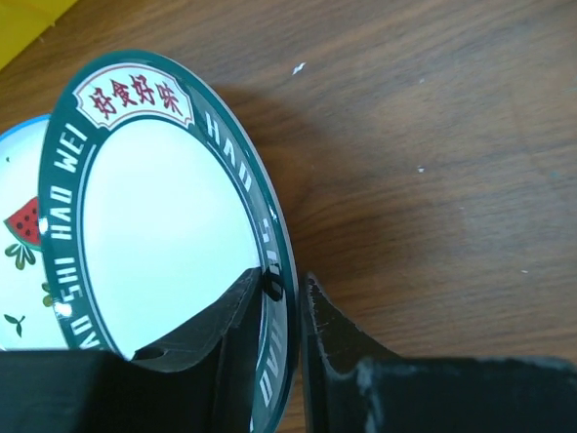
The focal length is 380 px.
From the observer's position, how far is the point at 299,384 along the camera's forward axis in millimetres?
243

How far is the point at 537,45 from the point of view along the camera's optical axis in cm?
18.2

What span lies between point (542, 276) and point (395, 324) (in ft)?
0.272

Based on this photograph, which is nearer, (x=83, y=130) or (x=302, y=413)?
(x=83, y=130)

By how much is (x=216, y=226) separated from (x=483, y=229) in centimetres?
14.2

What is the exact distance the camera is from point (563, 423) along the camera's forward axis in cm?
2.9

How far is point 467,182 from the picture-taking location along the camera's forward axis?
0.200m

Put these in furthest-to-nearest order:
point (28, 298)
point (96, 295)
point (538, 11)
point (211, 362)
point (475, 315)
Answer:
1. point (28, 298)
2. point (96, 295)
3. point (475, 315)
4. point (538, 11)
5. point (211, 362)

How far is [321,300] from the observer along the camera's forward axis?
10.8cm

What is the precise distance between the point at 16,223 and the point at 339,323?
24.4cm

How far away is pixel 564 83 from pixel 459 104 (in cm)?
5.0

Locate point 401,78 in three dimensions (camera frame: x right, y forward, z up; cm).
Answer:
(6.0, 20.0, 7.3)

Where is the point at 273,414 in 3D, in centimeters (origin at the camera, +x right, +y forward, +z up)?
(-0.6, 14.9, -7.8)

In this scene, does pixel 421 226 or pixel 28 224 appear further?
pixel 28 224

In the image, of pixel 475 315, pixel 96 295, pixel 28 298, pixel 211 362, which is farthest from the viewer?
pixel 28 298

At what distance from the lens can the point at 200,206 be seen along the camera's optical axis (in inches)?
7.47

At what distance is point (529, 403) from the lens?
3.0 cm

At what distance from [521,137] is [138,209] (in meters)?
0.206

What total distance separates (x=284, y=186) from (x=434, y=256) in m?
0.094

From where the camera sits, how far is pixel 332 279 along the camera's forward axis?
0.742 ft

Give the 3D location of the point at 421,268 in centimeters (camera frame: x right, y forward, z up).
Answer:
(7.5, 21.3, -3.0)

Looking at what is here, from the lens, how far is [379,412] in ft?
0.100
